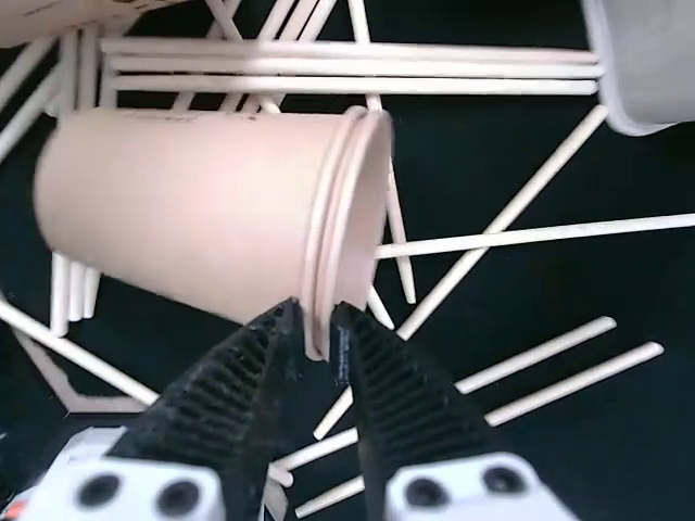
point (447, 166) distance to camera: 8 inches
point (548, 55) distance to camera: 8 inches
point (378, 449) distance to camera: 3 inches
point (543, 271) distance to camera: 9 inches
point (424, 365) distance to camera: 4 inches
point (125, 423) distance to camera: 9 inches
